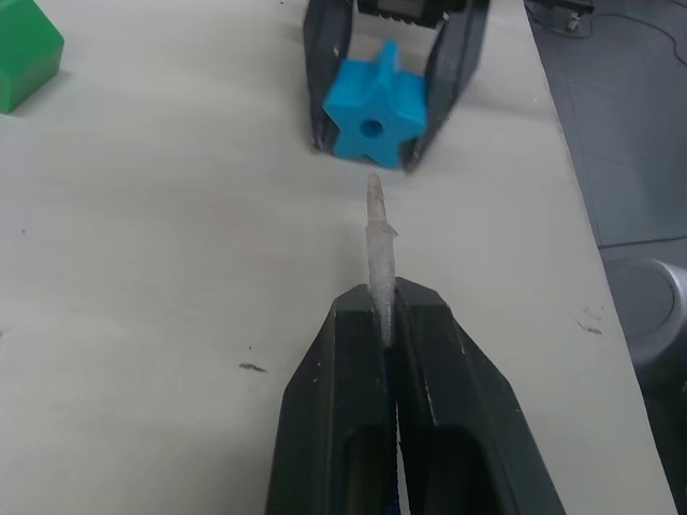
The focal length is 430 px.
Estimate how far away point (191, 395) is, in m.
0.094
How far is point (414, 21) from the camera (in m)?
0.169
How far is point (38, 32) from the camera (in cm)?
13.7
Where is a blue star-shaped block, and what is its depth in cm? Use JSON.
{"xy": [376, 101], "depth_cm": 12.8}
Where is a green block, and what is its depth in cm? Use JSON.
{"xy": [32, 43], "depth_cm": 13.6}
